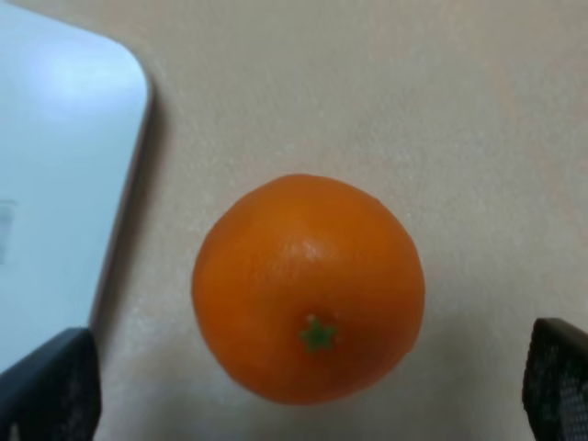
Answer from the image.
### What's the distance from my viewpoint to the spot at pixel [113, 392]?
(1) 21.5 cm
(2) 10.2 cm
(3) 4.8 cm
(1) 21.5 cm

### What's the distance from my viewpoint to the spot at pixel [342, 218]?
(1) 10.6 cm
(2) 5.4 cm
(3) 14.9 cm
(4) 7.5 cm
(3) 14.9 cm

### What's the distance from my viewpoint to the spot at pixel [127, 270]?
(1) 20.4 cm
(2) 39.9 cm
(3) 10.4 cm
(1) 20.4 cm

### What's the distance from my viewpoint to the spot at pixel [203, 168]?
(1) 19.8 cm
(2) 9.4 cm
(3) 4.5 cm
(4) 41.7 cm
(1) 19.8 cm

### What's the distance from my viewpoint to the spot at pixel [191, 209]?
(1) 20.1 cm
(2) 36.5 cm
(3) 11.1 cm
(1) 20.1 cm

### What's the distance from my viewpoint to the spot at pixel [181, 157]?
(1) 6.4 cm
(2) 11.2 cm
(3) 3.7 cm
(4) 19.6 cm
(4) 19.6 cm

